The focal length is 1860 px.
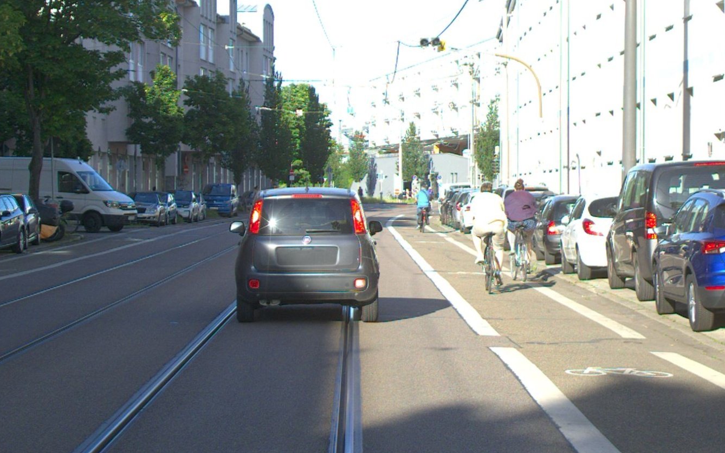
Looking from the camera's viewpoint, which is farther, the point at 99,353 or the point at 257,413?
the point at 99,353

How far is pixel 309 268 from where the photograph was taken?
788 inches

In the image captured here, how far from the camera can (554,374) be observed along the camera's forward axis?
15049 mm

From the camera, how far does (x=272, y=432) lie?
11383 mm

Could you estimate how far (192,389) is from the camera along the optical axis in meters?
13.8

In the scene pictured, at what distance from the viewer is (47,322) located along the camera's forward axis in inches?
791

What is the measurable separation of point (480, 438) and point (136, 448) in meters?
2.05

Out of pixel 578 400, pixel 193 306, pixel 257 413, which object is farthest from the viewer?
pixel 193 306

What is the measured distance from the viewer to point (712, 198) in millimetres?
21269

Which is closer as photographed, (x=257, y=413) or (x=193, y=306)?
(x=257, y=413)

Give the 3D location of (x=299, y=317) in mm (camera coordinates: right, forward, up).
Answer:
(-716, 21156, -1038)

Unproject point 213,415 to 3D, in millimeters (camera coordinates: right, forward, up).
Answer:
(-984, 12283, -1243)

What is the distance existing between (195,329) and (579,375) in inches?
223

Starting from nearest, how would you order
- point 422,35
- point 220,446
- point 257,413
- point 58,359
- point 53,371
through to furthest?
point 220,446 → point 257,413 → point 53,371 → point 58,359 → point 422,35

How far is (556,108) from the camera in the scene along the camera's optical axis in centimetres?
7703

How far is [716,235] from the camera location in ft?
65.9

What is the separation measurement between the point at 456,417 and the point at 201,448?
6.73ft

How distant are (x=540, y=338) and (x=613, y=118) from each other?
39188 mm

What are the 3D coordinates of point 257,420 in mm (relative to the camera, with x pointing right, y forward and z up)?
(-679, 11972, -1241)

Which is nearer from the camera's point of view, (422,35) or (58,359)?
(58,359)

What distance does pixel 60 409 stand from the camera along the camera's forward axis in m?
12.6

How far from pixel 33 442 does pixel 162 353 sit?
572cm

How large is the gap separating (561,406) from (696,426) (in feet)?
3.88
